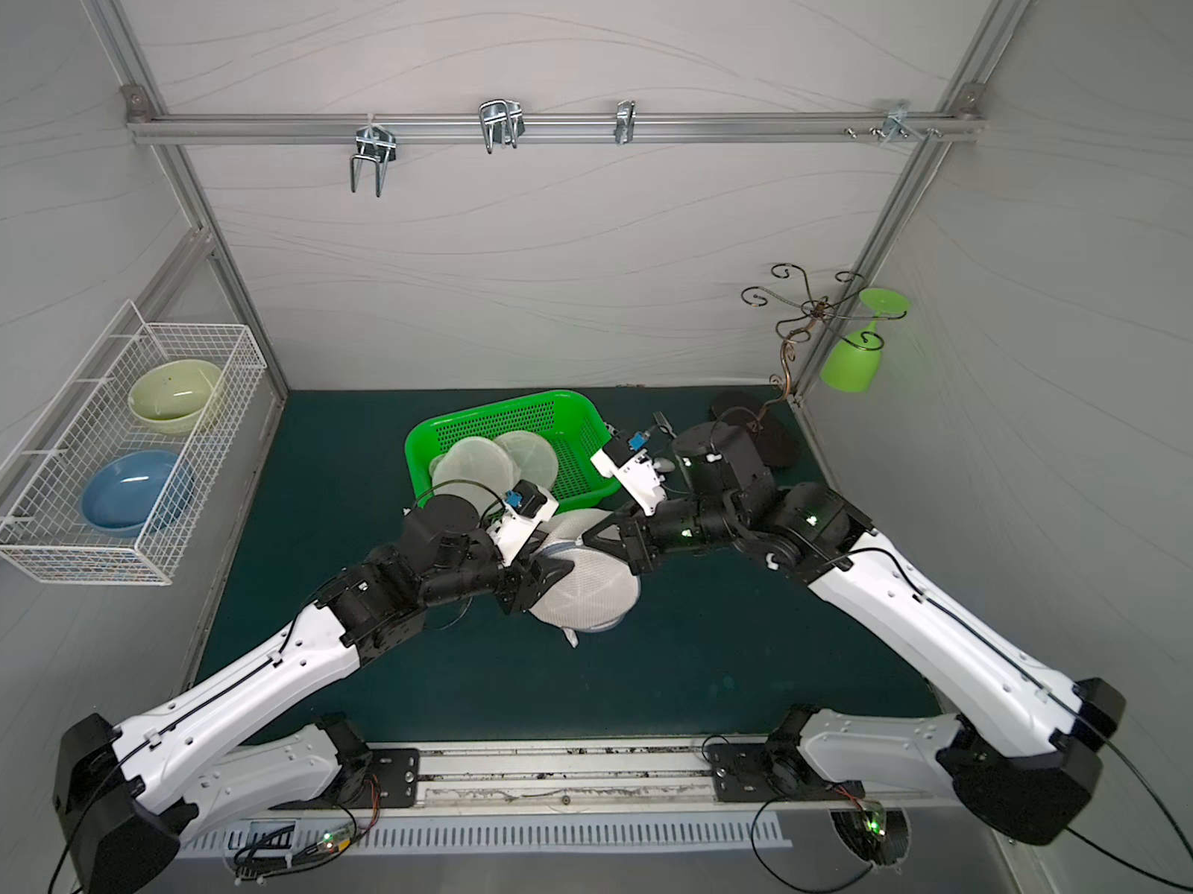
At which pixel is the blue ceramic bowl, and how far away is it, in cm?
(118, 497), 65.6 cm
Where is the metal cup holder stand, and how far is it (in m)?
(822, 308), 0.918 m
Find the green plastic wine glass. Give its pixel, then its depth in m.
(854, 364), 0.966 m
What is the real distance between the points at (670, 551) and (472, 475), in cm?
52.1
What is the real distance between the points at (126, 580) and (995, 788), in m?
0.832
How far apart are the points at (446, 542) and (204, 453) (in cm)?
35.6
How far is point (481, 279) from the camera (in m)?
1.090
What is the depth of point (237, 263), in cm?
101.9
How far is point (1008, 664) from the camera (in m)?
0.412
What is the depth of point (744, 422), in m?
1.163
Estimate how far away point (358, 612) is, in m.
0.513
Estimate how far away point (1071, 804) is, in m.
0.379
